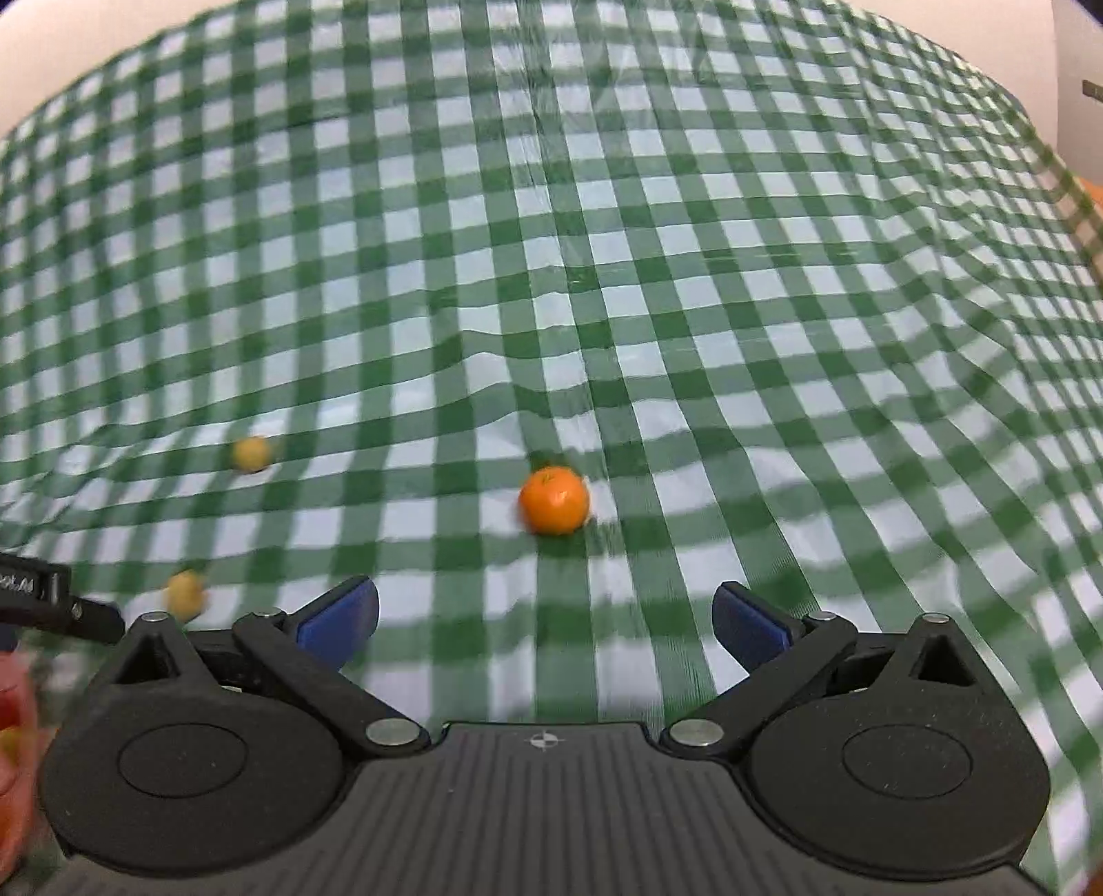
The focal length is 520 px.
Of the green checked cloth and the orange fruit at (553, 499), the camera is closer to the orange fruit.
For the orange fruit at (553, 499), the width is 3.8 cm.
